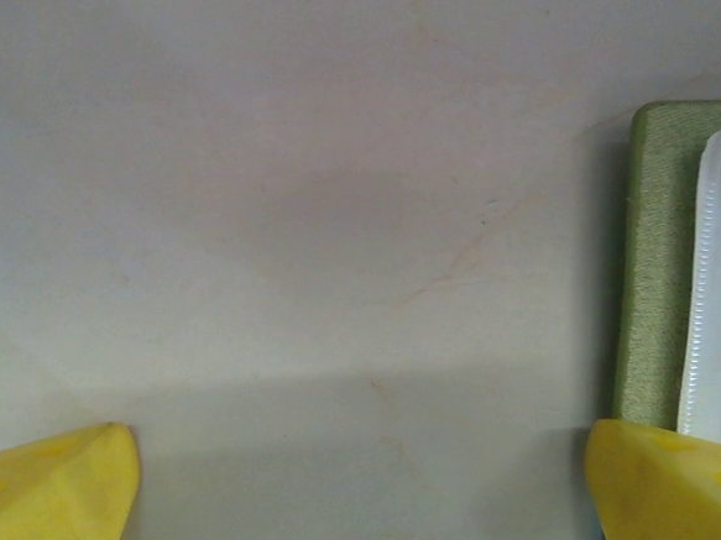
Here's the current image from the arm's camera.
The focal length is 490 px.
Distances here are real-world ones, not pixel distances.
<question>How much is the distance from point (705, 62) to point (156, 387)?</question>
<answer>0.13 meters</answer>
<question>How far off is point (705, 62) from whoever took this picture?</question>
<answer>0.10 meters</answer>
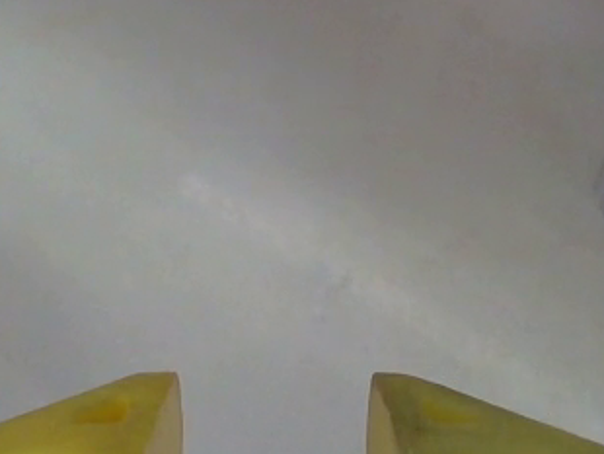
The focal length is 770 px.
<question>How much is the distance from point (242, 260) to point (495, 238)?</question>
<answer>0.06 meters</answer>
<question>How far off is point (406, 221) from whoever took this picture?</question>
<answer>0.18 meters</answer>
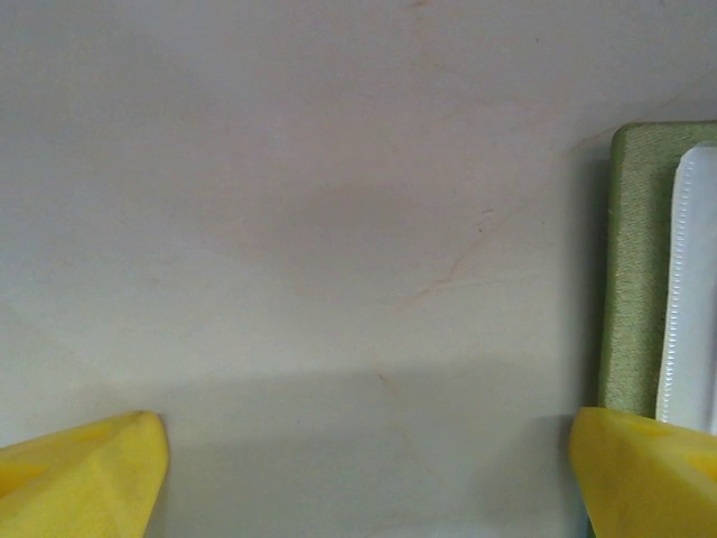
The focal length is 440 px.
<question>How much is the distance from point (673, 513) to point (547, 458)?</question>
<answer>0.04 meters</answer>
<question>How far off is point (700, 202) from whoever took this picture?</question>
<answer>0.09 meters</answer>
